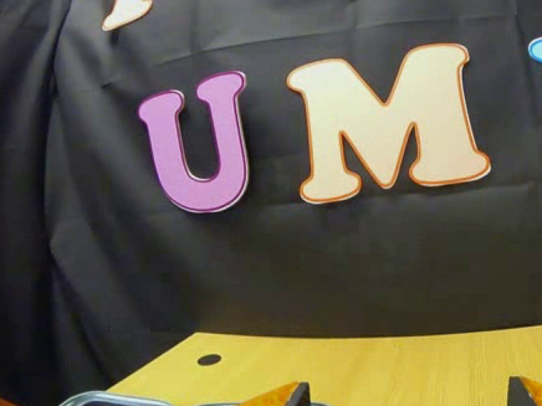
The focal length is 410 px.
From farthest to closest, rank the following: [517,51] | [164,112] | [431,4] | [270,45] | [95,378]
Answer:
[95,378] → [164,112] → [270,45] → [431,4] → [517,51]

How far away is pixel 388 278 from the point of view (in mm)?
755

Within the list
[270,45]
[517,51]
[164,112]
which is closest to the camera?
[517,51]

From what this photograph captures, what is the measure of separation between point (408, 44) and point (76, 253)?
3.469 ft

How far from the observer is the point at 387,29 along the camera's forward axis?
719 millimetres

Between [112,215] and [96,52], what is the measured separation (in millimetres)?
525

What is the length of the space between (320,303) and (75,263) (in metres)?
0.746

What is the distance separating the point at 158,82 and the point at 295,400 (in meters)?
0.930

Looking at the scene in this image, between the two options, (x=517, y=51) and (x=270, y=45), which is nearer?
(x=517, y=51)

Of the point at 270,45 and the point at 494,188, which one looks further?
the point at 270,45

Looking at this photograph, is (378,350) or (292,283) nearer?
(378,350)

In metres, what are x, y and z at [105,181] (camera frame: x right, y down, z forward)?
(-0.456, -0.065, 1.000)

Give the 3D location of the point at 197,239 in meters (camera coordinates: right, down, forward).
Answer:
(-0.176, 0.091, 0.908)

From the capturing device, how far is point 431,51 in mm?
688

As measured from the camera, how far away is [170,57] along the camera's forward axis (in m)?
0.901

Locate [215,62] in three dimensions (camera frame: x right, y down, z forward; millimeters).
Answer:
(-147, -355, 854)

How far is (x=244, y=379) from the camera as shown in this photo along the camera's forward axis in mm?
726

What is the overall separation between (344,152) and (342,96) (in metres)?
0.128

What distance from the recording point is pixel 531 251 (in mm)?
628

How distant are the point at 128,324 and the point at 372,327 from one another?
0.688m

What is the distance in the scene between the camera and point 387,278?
0.756 metres

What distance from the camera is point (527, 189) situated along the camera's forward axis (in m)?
0.621

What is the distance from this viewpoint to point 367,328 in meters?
0.792
